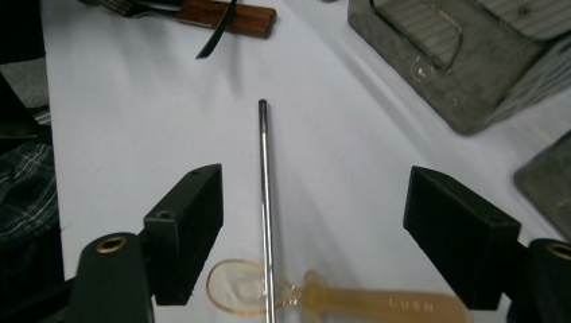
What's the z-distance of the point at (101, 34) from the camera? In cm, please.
Estimated at 29.5 cm.
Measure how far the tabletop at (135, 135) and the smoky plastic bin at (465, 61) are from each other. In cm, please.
I'd say 22.8 cm.
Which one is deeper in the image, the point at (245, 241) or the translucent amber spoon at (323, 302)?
My answer is the point at (245, 241).
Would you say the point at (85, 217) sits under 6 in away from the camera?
no
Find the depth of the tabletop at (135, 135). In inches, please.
Estimated at 8.8 in.
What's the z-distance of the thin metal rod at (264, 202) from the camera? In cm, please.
I'd say 18.3 cm.
